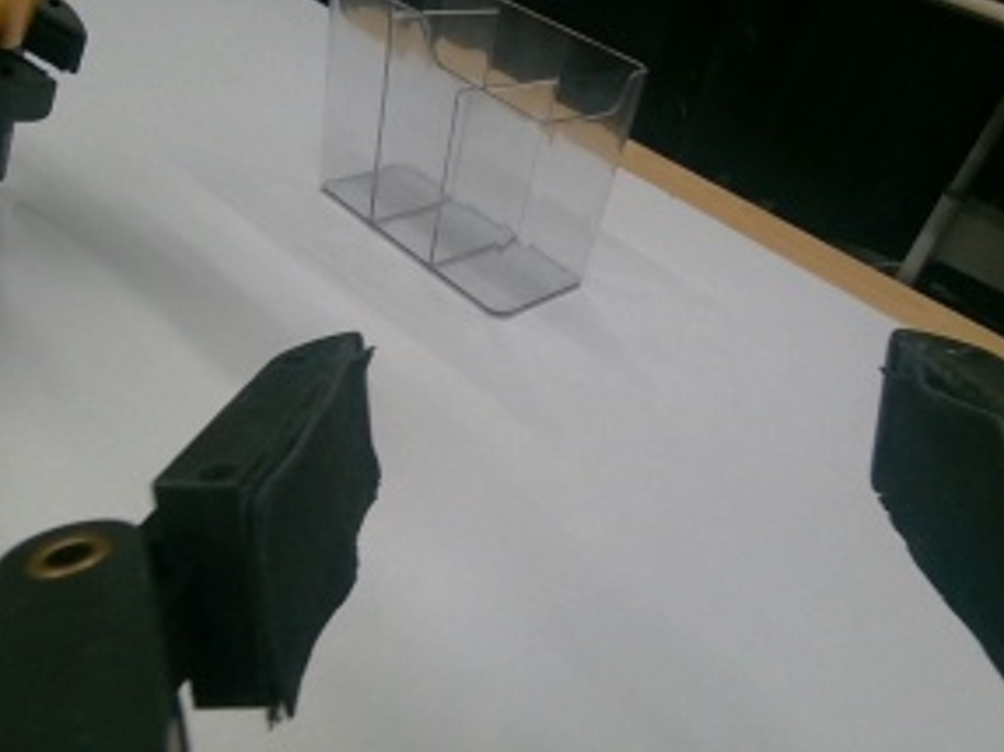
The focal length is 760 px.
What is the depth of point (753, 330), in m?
0.355
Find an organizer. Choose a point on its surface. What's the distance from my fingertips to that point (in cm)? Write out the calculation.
Where the fingertips would meet: pixel (618, 376), depth ≈ 11.2 cm
Organizer: pixel (481, 99), depth ≈ 27.6 cm
Forward = object depth − fingertip depth = 27.6 − 11.2 = 16.4 cm
Right of the fingertips ≈ -3.7 cm
Down from the fingertips ≈ -9.1 cm
Straight-line distance = √(forward² + right² + down²) = √(16.4² + (-3.7)² + (-9.1)²) = 19.1 cm
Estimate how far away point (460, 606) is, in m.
0.203
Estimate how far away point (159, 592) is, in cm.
6.1
